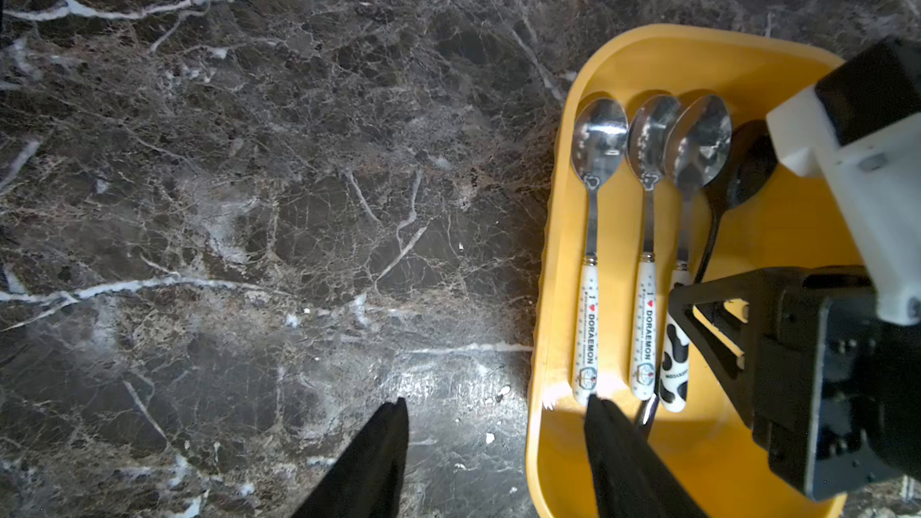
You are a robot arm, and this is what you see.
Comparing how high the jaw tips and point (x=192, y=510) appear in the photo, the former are higher.
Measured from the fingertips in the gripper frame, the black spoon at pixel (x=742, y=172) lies 0.154 m to the right, 0.014 m up and 0.141 m forward.
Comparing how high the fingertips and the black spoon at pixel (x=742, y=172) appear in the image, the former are lower.
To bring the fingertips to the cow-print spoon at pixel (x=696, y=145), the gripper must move 0.118 m to the right, 0.032 m up and 0.134 m forward.
